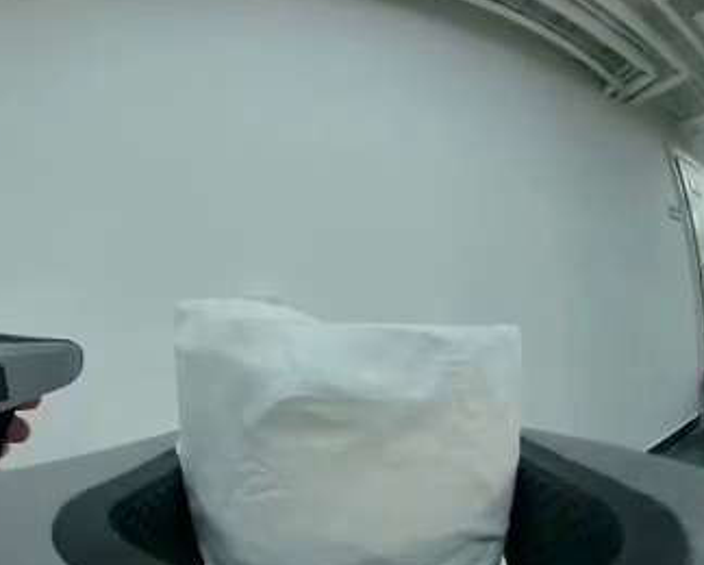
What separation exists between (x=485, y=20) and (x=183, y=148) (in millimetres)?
1694

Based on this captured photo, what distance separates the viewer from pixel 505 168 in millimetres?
1240

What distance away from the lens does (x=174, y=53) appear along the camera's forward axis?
2.998ft

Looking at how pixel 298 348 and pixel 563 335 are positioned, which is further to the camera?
pixel 563 335

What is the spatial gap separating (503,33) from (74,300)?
2.24 meters

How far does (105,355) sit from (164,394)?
19.1cm

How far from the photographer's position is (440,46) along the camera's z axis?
1266 millimetres

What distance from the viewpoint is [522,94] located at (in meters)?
1.38

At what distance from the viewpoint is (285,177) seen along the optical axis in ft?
3.16

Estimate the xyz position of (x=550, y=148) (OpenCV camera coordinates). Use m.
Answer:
(0.961, -0.638, 1.366)

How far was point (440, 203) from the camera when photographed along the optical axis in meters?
1.11

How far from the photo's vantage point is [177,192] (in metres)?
0.86

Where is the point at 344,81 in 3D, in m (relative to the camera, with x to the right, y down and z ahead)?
(-0.029, -0.738, 1.083)

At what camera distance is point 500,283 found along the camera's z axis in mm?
1138

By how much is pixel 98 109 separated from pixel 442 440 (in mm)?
1260

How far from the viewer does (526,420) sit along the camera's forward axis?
1.10 metres

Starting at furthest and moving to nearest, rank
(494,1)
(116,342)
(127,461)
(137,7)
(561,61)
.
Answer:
1. (561,61)
2. (494,1)
3. (137,7)
4. (116,342)
5. (127,461)

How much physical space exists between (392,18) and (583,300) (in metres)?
1.52

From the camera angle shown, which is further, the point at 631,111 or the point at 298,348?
the point at 631,111

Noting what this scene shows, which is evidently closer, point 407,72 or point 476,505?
point 476,505

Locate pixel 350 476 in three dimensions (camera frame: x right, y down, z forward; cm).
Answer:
(0.0, 4.5, 7.0)

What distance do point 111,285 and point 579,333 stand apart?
1.70 m

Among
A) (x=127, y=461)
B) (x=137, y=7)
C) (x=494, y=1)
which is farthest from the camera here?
(x=494, y=1)
